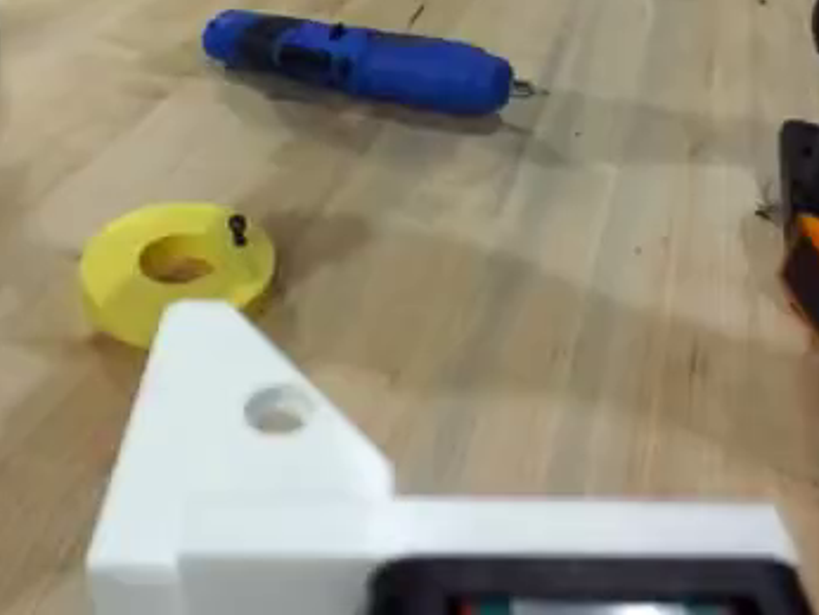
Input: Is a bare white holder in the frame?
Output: yes
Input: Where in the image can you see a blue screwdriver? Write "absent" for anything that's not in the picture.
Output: x=360, y=65
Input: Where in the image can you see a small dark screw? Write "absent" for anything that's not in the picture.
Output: x=235, y=228
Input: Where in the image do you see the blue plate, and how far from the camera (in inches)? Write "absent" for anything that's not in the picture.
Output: absent
